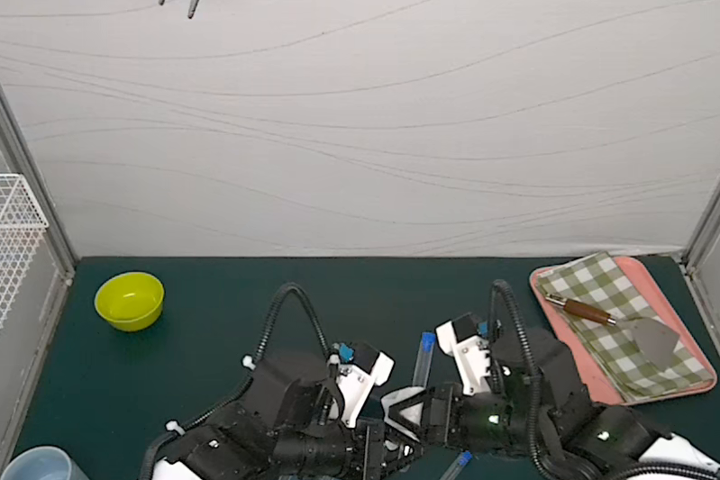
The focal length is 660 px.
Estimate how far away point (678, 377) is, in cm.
105.6
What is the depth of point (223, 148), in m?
1.08
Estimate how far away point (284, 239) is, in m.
1.22
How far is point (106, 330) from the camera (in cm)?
112.7
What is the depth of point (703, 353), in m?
1.08
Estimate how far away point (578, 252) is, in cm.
122.1
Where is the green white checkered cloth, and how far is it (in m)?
(597, 281), 1.194 m
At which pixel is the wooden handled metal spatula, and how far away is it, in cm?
(652, 339), 110.3 cm
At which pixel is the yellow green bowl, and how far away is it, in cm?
(130, 302), 113.9 cm
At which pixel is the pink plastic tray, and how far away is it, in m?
(636, 275), 1.209 m
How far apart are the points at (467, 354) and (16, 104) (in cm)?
80.3
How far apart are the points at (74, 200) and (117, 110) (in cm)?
21.6
